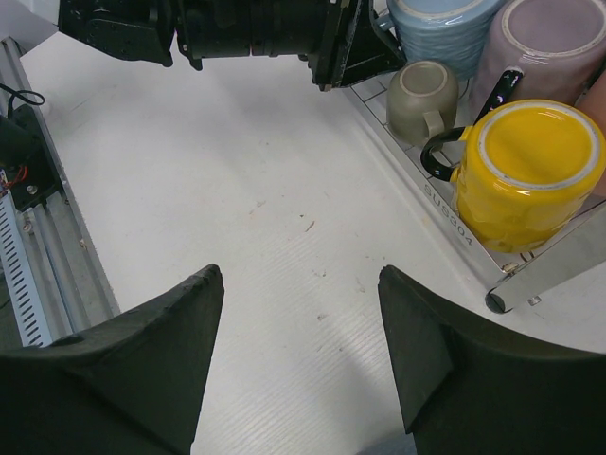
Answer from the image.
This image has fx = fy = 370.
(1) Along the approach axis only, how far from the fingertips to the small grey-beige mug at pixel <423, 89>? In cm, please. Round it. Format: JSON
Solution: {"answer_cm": 21}
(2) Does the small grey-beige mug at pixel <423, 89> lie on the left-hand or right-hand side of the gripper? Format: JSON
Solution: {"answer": "right"}
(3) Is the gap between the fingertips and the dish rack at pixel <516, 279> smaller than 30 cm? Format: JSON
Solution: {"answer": true}
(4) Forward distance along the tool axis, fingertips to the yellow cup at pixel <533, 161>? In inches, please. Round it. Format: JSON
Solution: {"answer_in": 4}
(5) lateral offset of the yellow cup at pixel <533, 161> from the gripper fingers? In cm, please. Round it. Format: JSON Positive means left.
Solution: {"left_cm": -15}
